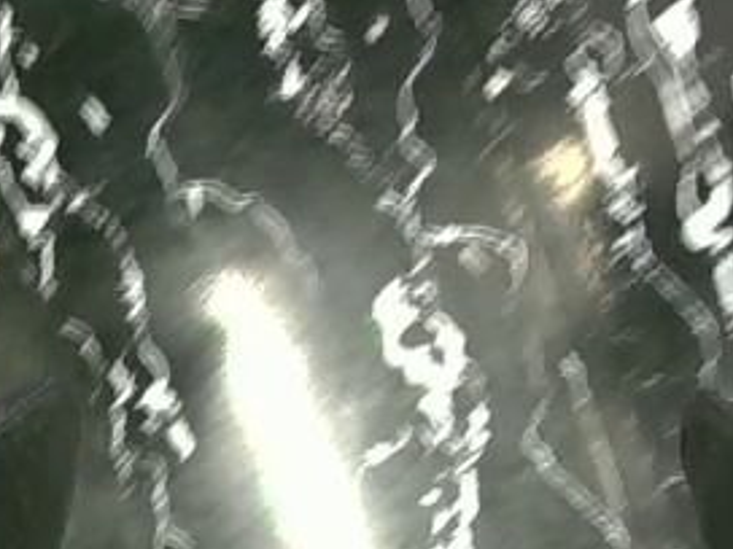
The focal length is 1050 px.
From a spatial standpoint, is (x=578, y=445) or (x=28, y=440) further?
(x=578, y=445)

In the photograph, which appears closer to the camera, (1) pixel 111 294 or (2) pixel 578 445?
(1) pixel 111 294

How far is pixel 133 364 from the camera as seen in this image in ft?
1.14

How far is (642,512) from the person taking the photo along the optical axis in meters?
0.40

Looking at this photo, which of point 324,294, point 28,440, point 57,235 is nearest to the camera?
point 28,440

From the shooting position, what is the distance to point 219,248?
35.7 cm

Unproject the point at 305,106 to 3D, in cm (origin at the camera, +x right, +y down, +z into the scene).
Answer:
(-2.1, -5.8, 36.5)

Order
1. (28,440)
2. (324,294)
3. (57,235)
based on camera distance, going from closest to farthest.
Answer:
1. (28,440)
2. (57,235)
3. (324,294)

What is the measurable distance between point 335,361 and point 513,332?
0.07 m

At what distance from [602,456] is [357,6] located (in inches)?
7.44

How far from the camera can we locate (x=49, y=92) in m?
0.34

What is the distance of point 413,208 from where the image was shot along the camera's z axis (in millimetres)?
376

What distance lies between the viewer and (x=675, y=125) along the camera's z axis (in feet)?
1.33

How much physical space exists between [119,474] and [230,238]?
86 millimetres

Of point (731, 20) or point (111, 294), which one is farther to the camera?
point (731, 20)

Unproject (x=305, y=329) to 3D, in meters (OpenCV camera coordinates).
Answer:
(-0.021, 0.019, 0.364)

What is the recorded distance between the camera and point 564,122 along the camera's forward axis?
1.287 feet

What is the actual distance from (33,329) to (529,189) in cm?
18.1

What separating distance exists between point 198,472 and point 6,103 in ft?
0.44

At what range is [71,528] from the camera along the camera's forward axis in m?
0.34

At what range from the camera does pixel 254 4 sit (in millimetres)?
361

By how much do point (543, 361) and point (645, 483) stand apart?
0.210ft

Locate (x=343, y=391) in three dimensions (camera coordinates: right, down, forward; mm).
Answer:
(-8, 41, 367)
